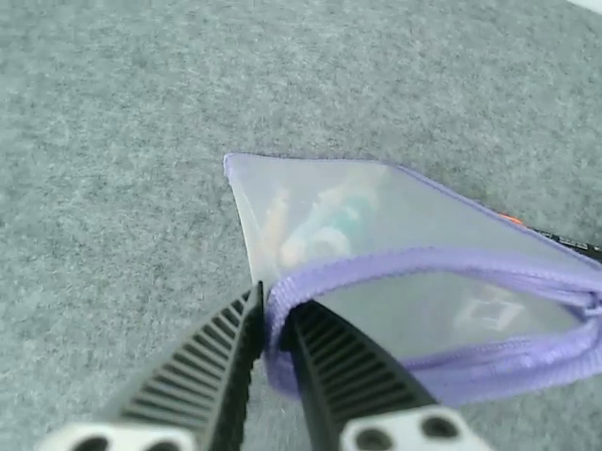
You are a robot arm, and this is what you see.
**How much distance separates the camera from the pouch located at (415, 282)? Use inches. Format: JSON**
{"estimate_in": 11.2}

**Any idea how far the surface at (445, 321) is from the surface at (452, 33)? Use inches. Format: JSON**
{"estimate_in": 9.7}

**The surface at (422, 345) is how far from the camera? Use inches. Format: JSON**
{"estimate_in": 10.7}

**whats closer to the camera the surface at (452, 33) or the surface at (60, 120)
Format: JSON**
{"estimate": "surface at (60, 120)"}

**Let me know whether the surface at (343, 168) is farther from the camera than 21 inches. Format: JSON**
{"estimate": false}

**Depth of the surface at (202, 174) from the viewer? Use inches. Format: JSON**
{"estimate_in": 12.0}

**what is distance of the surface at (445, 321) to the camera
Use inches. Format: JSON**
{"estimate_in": 11.0}

